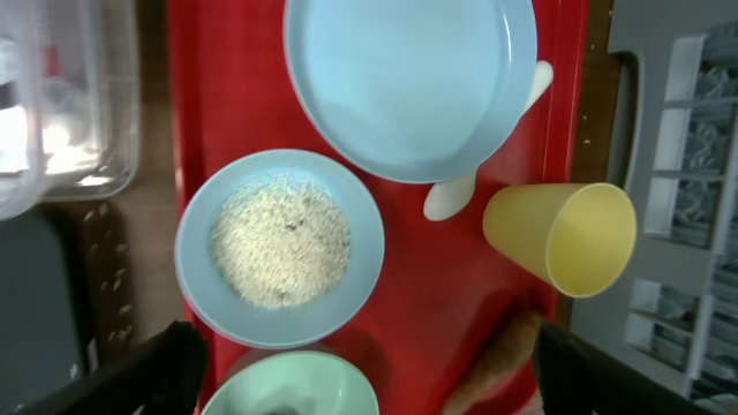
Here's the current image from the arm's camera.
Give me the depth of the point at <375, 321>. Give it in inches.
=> About 11.7in from the camera.
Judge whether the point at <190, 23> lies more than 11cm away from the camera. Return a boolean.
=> True
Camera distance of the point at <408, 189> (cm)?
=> The depth is 28.7cm.
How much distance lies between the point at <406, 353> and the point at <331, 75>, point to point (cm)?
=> roughly 22.5cm
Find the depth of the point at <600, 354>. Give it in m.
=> It's 0.073m away.
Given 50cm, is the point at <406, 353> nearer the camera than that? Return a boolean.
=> True
